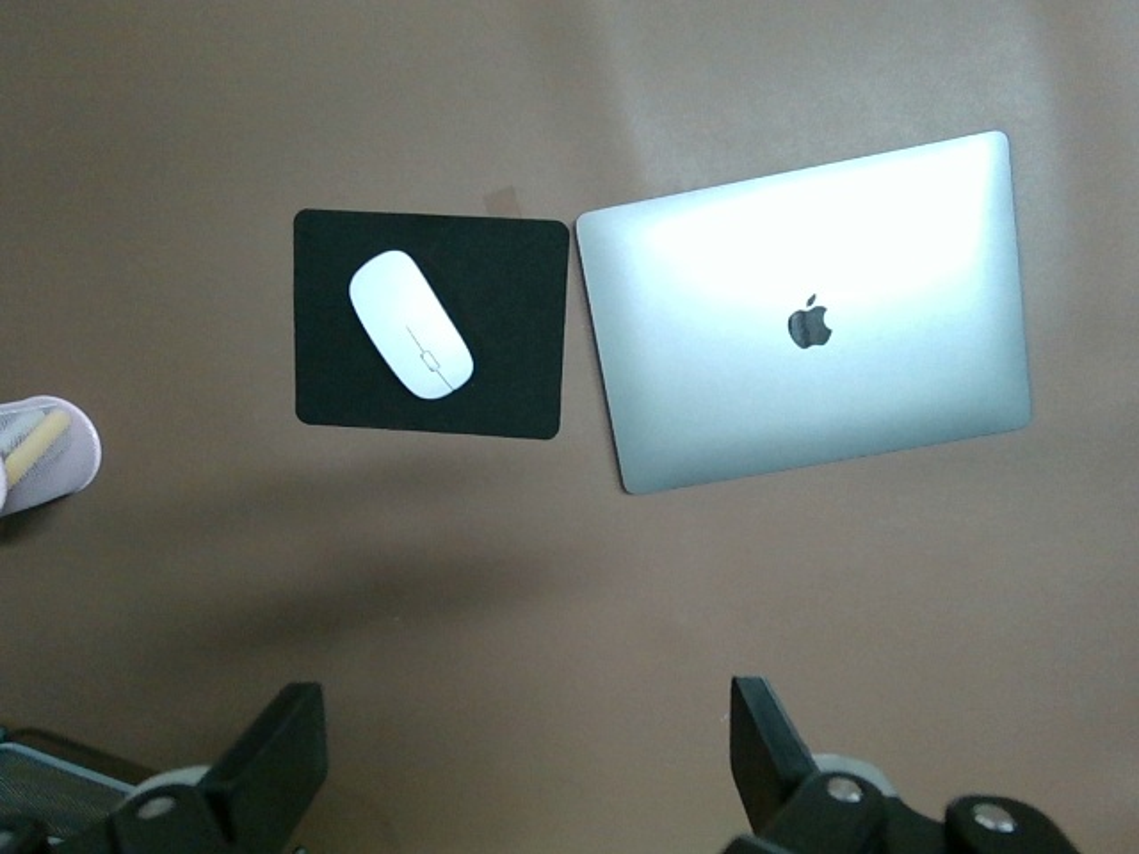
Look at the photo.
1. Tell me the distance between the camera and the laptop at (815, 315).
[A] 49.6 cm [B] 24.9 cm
[A] 49.6 cm
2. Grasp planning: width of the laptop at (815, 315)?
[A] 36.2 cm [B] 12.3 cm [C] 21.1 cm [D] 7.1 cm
[C] 21.1 cm
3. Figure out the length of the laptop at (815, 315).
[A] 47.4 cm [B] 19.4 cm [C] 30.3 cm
[C] 30.3 cm
